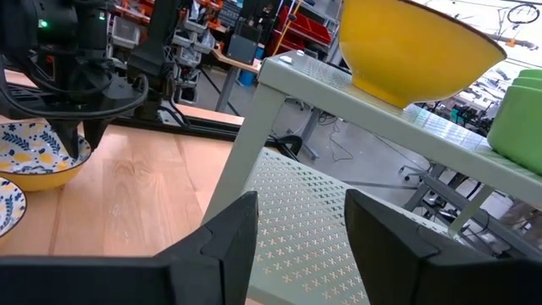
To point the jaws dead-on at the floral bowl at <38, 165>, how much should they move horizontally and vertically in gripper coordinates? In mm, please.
left: 337 mm; down: 90 mm
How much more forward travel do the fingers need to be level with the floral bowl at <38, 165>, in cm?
25.0 cm
